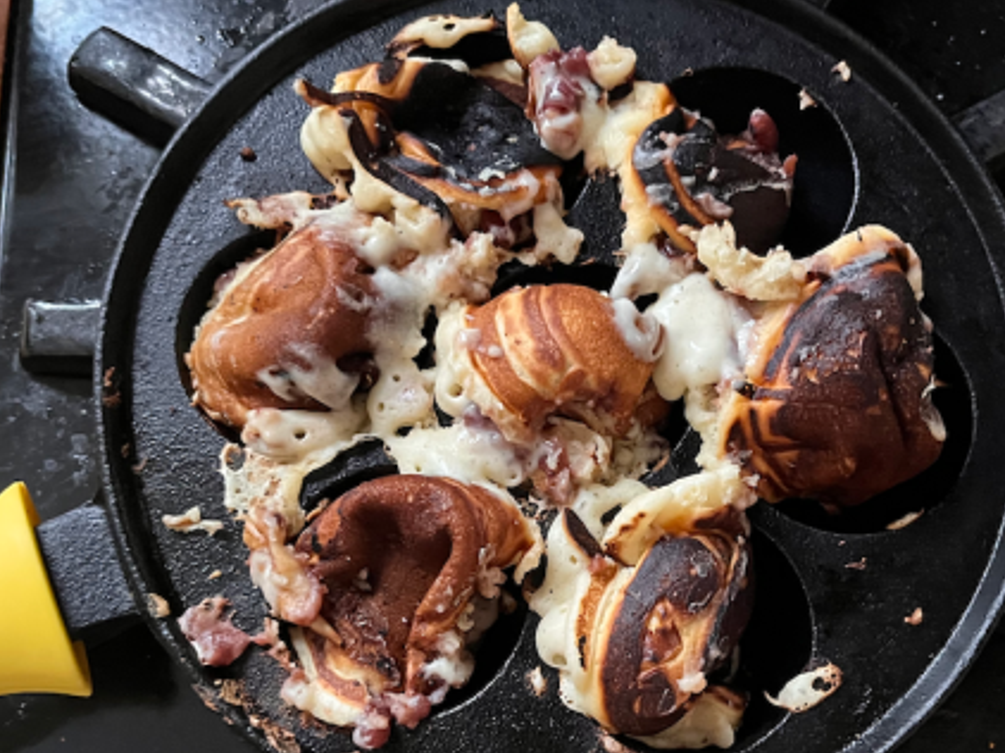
Taking depth into account, the pan rim @ (794, 20) and the cast iron ebelskiver pan @ (798, 551) are 13 cm apart.
The pan rim lies at roughly 39 cm from the camera.
The pan cavity @ (760, 656) has a depth from the camera of 40 cm.
